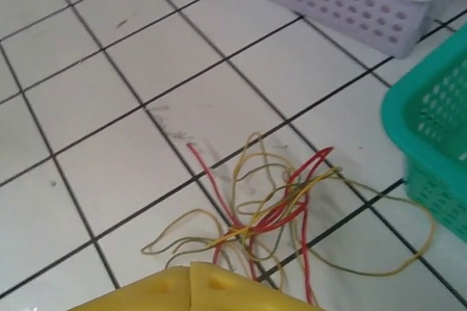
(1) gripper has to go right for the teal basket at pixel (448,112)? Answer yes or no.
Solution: yes
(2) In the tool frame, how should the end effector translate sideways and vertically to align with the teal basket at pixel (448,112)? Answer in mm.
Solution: right: 199 / down: 50
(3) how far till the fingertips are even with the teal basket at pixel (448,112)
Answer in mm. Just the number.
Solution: 216
